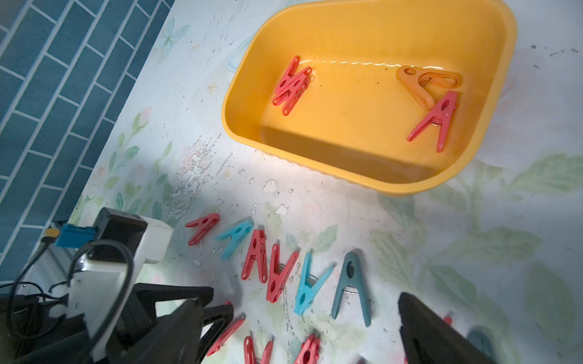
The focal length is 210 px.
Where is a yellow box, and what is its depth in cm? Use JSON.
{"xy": [349, 124], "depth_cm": 24.3}
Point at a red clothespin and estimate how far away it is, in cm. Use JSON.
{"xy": [438, 116], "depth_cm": 19.7}
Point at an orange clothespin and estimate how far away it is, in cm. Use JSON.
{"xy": [416, 77], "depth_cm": 21.4}
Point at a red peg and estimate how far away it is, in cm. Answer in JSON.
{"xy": [256, 253], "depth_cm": 23.8}
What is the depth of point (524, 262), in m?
0.157
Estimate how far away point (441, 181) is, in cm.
13.6
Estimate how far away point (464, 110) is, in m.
0.195
